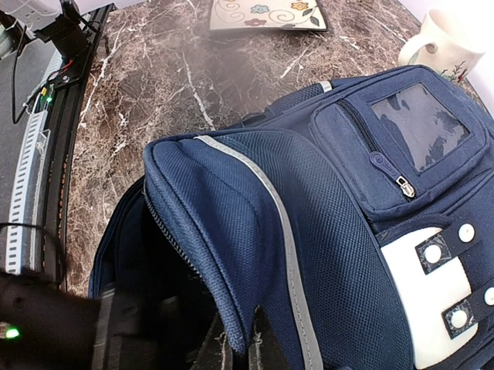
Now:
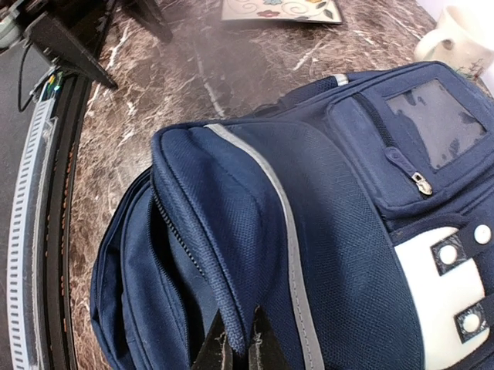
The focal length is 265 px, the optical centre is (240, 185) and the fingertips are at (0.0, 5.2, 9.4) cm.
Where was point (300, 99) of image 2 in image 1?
[286, 107]
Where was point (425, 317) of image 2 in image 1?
[414, 315]
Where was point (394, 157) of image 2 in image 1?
[378, 162]
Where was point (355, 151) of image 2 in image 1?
[340, 157]
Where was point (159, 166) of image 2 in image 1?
[152, 175]
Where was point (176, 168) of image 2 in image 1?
[169, 175]
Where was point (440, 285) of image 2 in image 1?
[426, 283]
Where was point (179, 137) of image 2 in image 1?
[170, 148]
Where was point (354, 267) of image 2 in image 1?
[345, 267]
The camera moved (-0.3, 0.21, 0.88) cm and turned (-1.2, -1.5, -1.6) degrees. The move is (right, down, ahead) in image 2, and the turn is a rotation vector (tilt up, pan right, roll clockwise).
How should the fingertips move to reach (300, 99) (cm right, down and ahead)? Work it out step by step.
Same point in image 1: (286, 107)
Lens distortion: small
Without the rotation = (286, 107) rotated by (1.2, 1.5, 1.6) degrees = (296, 102)
Disparity in x = 296 - 300 = -4 px, too small to triangulate
Depth: about 25.4 cm
Right of the camera: about 6.1 cm
Down from the camera: about -8.7 cm
Offset = (right, down, depth) - fingertips = (6.1, -8.7, 25.4) - (0.0, 5.2, 9.4) = (6.1, -13.9, 16.0) cm
Between the fingers? no
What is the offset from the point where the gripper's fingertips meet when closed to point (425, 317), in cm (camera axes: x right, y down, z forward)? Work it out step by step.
Same point in image 1: (414, 315)
Lens distortion: too large to triangulate
Depth: about 14.1 cm
Right of the camera: about 13.3 cm
Down from the camera: about 9.5 cm
Offset = (right, down, depth) - fingertips = (13.3, 9.5, 14.1) - (0.0, 5.2, 9.4) = (13.3, 4.3, 4.7) cm
Between the fingers? no
